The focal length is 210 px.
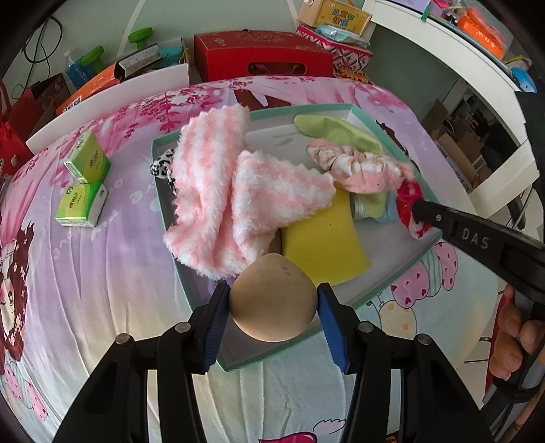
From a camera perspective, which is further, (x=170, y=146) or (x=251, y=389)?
(x=170, y=146)

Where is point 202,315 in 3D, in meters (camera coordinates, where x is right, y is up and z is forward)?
(-0.031, -0.037, 0.086)

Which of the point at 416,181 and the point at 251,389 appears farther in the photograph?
the point at 416,181

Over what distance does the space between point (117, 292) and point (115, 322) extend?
27mm

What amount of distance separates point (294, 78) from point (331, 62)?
196 millimetres

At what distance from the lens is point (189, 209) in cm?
13.9

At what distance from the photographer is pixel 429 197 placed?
216mm

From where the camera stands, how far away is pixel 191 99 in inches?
10.44

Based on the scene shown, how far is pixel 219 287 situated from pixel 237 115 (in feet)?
0.435

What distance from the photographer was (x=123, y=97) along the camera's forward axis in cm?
25.3

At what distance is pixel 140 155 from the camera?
211 mm

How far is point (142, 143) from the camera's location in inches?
8.63

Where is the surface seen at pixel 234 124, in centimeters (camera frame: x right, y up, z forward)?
(-2.9, 8.5, 14.6)

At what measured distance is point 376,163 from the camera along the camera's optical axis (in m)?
0.154

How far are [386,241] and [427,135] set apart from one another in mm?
351

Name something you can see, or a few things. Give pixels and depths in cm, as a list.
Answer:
- pink cartoon bedsheet (102, 273): 15.0 cm
- teal-rimmed white tray (337, 107): 26.4 cm
- pink-and-white fluffy cloth (238, 191): 13.1 cm
- tan teardrop-shaped sponge (273, 300): 10.6 cm
- red box (262, 55): 34.2 cm
- yellow sponge (324, 242): 15.9 cm

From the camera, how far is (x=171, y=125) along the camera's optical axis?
0.775 feet

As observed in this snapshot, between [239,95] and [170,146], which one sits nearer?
[170,146]
